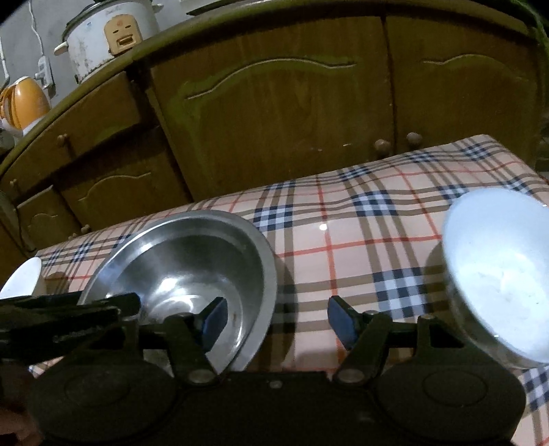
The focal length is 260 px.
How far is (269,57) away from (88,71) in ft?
1.632

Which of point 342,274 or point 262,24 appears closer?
point 342,274

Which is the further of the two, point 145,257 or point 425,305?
point 145,257

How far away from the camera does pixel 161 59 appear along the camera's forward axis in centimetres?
29.9

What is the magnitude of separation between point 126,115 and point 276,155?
0.276 metres

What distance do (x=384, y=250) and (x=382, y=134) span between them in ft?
0.838

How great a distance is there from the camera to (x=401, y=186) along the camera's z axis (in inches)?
9.89

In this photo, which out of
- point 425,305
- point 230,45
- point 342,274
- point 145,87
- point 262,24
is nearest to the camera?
point 425,305

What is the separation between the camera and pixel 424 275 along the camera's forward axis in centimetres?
17.2

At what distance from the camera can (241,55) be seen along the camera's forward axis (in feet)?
0.981

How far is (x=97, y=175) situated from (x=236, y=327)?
1.675 ft

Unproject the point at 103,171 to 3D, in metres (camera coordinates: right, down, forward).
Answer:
(-0.371, -0.149, 0.447)

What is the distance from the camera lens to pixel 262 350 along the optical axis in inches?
6.43

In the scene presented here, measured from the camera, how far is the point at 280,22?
261 millimetres

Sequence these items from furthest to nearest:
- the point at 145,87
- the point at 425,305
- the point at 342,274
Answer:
the point at 145,87 > the point at 342,274 > the point at 425,305

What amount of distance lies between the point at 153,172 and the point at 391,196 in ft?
1.384

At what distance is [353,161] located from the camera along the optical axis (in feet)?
1.306

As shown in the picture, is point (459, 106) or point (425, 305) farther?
point (459, 106)

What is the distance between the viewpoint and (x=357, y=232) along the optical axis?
21.7 cm

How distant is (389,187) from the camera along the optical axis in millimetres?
253

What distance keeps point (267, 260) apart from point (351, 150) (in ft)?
1.008

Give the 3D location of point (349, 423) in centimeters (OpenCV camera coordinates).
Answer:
(1.5, 3.8, 4.1)

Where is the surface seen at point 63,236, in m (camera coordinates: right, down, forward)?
(-0.646, -0.010, 0.581)
